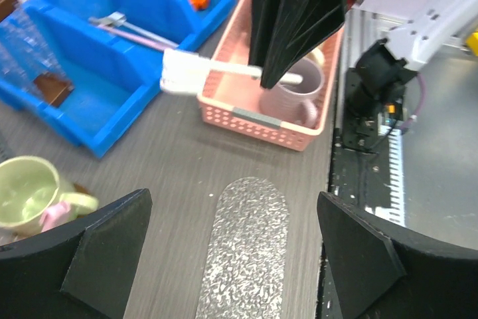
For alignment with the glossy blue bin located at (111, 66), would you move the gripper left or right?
left
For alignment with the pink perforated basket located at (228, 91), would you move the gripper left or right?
left
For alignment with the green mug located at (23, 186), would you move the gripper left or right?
left
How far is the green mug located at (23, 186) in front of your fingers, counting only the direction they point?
roughly 14.0 cm
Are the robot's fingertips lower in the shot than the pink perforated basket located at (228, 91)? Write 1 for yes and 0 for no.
1
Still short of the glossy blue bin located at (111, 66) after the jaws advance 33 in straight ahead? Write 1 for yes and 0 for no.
0
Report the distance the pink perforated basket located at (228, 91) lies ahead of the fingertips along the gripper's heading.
roughly 38.6 cm
